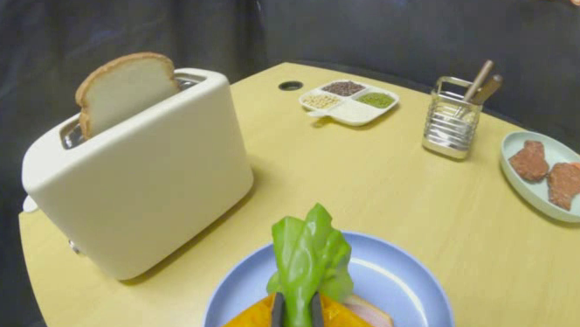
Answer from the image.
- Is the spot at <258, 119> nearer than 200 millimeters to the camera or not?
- no
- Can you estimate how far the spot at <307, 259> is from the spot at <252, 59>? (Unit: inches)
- roughly 37.2 inches
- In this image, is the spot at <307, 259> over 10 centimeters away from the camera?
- yes
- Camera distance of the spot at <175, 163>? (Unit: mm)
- roughly 243 millimeters
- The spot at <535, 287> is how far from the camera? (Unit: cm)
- roughly 19.9 centimeters
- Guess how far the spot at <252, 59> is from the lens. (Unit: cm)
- roughly 94.8 centimeters
